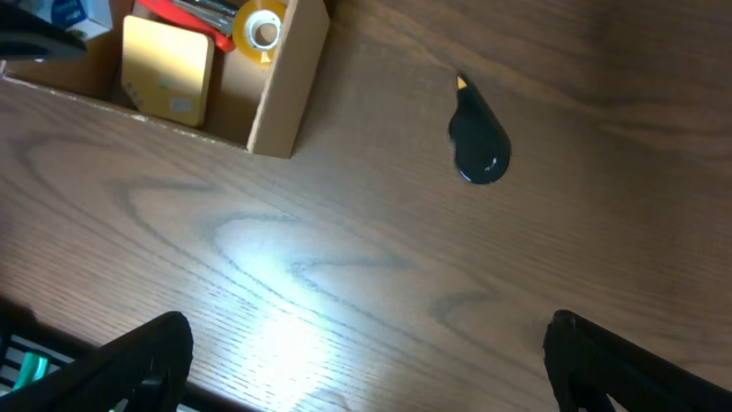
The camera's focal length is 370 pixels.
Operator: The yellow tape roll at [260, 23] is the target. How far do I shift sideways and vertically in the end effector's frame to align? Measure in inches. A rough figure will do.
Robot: Left by 4 inches and up by 3 inches.
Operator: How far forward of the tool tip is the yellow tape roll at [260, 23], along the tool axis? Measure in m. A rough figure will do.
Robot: ~0.29 metres.
